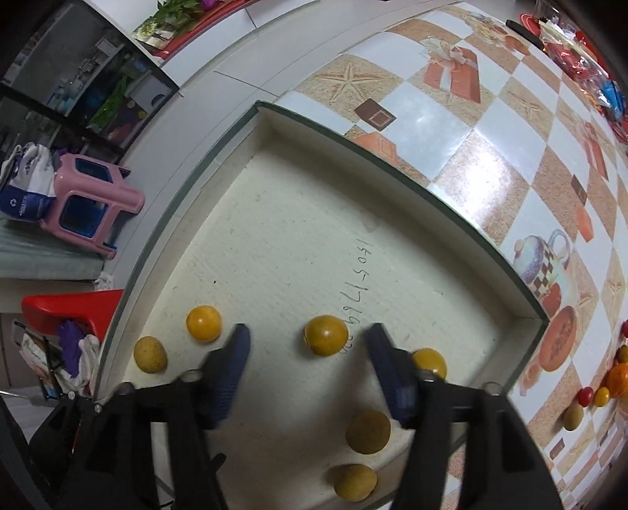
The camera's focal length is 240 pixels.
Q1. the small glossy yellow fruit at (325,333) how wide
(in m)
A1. Approximately 0.021 m.

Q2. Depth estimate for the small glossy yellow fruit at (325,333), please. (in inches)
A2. Roughly 4.4 in from the viewpoint.

